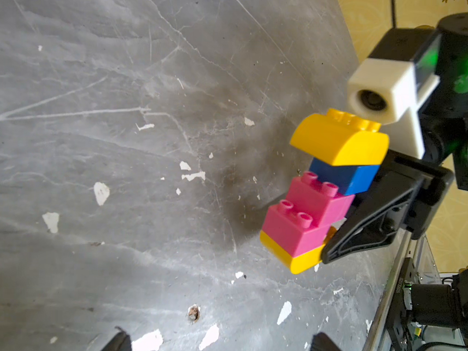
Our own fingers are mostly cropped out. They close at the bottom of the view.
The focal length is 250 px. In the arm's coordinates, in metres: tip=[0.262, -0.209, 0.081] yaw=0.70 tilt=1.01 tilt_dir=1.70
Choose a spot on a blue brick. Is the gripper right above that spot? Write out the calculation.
Blue brick: pixel (353, 179)
Where the gripper would land: (140, 328)
Offset right in the picture ≈ 0.089 m
Offset up in the picture ≈ 0.083 m
Picture right, in the arm's axes = (cos(yaw), sin(yaw)) = (cos(0.70), sin(0.70)) = (0.765, 0.644)
Picture up, in the arm's axes = (-sin(yaw), cos(yaw)) = (-0.644, 0.765)
Move = offset right × picture right + offset up × picture up = 0.089 × (0.765, 0.644) + 0.083 × (-0.644, 0.765) = (0.015, 0.121) m
New position = tip + move = (0.262, -0.209) + (0.015, 0.121) = (0.277, -0.088) m
Distance to move = √(0.015² + 0.121²) = 0.122 m
Lined up (within 0.02 m)? 0.122 ≥ 0.02, so no
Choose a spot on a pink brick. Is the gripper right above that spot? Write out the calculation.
Pink brick: pixel (314, 196)
Where the gripper would land: (140, 328)
Offset right in the picture ≈ 0.078 m
Offset up in the picture ≈ 0.076 m
Picture right, in the arm's axes = (cos(yaw), sin(yaw)) = (cos(0.70), sin(0.70)) = (0.765, 0.644)
Picture up, in the arm's axes = (-sin(yaw), cos(yaw)) = (-0.644, 0.765)
Move = offset right × picture right + offset up × picture up = 0.078 × (0.765, 0.644) + 0.076 × (-0.644, 0.765) = (0.011, 0.108) m
New position = tip + move = (0.262, -0.209) + (0.011, 0.108) = (0.273, -0.101) m
Distance to move = √(0.011² + 0.108²) = 0.109 m
Lined up (within 0.02 m)? 0.109 ≥ 0.02, so no
